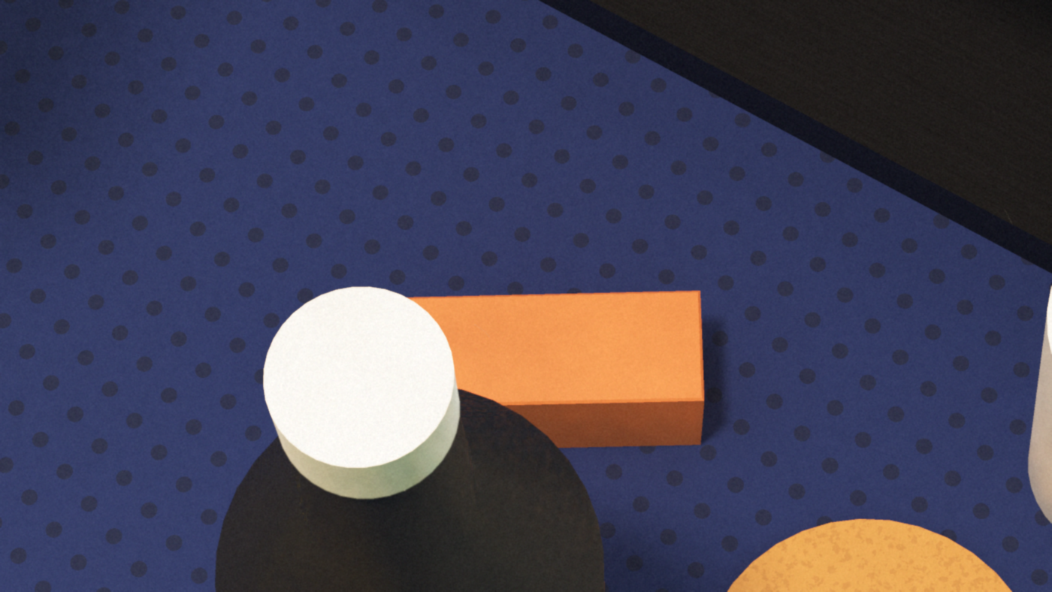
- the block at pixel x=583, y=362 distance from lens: 0.728 m.
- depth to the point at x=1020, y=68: 0.776 m.
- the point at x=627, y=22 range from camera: 0.786 m.
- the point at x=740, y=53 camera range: 0.780 m.
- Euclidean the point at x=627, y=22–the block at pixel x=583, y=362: 0.109 m.
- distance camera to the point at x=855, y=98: 0.774 m.
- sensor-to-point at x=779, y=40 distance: 0.781 m.
